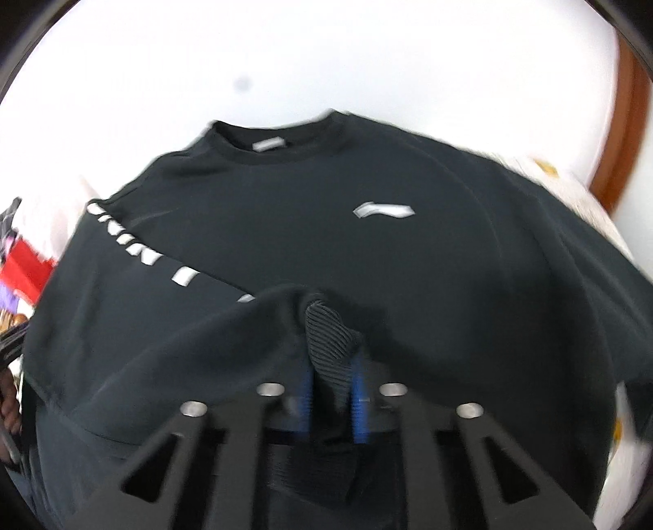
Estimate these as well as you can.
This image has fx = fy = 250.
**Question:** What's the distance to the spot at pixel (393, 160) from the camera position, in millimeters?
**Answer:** Depth: 216 millimeters.

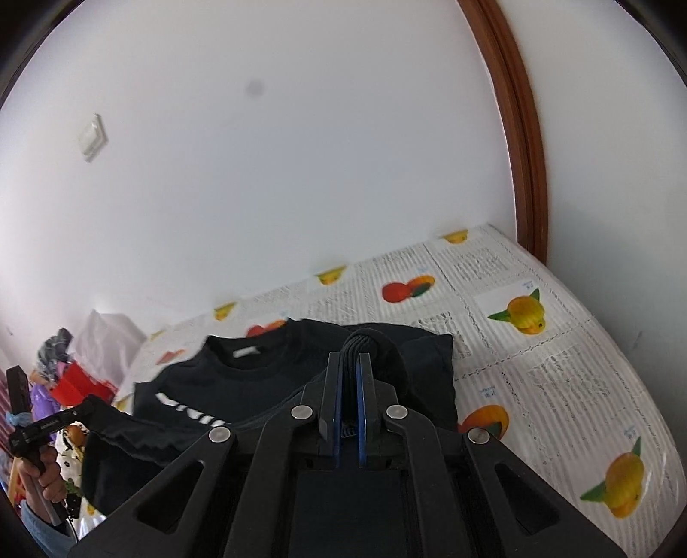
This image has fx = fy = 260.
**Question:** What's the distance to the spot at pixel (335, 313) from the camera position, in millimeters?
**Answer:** Depth: 397 millimeters.

